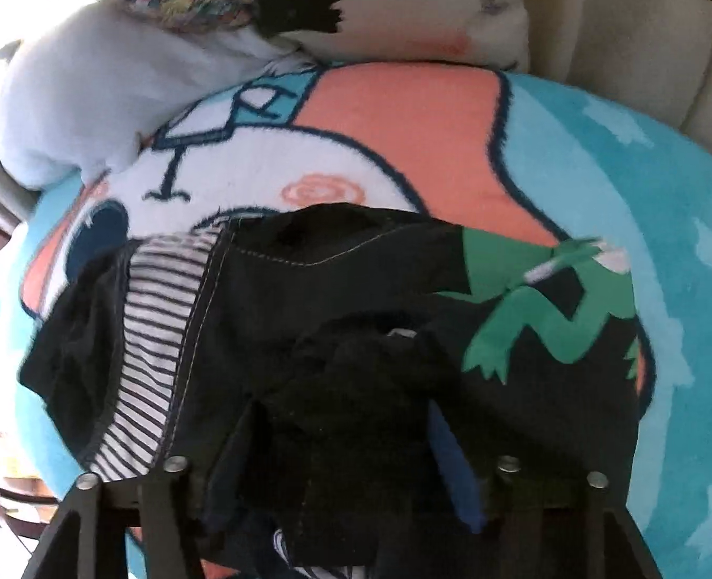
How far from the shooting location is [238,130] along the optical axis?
19.4 centimetres

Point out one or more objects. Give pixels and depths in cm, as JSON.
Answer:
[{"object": "cartoon blanket", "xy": [583, 162], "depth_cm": 13.7}, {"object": "black pants", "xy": [324, 320], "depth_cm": 11.1}]

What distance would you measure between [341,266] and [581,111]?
0.622 ft

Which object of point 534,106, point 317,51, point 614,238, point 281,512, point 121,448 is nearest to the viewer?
point 281,512

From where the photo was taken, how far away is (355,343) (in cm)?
10.3

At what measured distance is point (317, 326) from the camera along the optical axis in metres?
0.111

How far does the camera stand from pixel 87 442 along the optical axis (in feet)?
0.337

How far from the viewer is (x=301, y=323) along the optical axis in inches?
4.42

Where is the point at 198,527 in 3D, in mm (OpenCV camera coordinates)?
(-33, 50, 49)

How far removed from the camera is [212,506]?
0.180ft

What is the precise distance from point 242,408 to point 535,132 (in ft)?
0.639

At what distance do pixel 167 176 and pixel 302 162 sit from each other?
0.110m

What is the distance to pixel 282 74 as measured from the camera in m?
0.208

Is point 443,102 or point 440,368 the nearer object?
point 440,368

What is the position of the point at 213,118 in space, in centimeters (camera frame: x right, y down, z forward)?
(-10.7, -13.4, 20.8)

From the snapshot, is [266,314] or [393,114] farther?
[393,114]

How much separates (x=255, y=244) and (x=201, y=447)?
82mm

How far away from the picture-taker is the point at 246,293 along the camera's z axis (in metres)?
0.119
